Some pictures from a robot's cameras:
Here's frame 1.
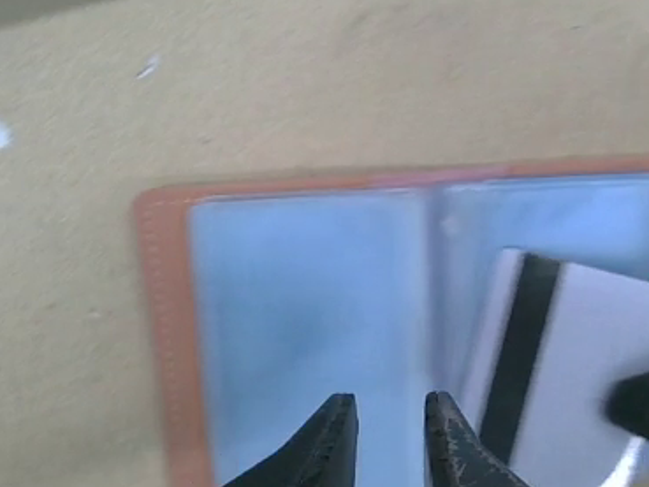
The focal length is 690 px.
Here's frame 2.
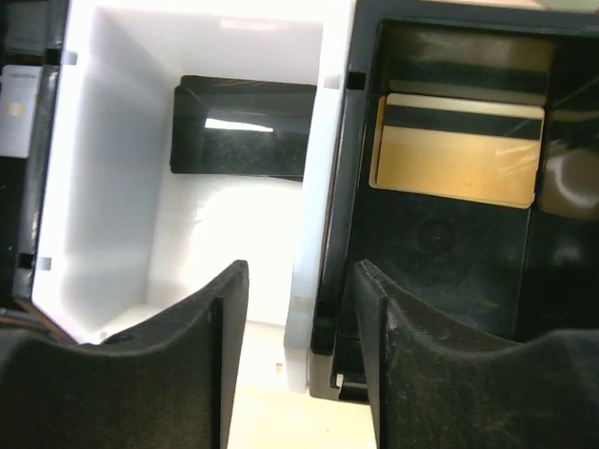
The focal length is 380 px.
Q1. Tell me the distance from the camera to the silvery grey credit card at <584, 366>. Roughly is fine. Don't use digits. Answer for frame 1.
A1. Nineteen centimetres.

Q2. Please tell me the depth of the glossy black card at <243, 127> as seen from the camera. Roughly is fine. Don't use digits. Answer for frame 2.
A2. Twenty-two centimetres.

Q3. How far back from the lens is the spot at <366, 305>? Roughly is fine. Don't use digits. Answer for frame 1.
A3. Nineteen centimetres.

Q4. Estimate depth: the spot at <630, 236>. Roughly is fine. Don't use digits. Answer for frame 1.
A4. Twenty centimetres.

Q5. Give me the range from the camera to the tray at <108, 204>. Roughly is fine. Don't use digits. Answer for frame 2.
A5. Nineteen centimetres.

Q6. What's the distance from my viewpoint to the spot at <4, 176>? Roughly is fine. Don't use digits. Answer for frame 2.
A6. Twenty-four centimetres.

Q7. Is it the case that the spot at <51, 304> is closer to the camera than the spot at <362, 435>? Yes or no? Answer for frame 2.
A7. Yes.

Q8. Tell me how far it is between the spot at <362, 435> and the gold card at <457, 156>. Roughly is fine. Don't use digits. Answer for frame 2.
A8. Seventeen centimetres.

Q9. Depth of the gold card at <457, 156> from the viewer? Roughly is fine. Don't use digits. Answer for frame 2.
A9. Twenty-one centimetres.

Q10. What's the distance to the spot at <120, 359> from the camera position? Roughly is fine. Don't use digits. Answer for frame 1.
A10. Eighteen centimetres.

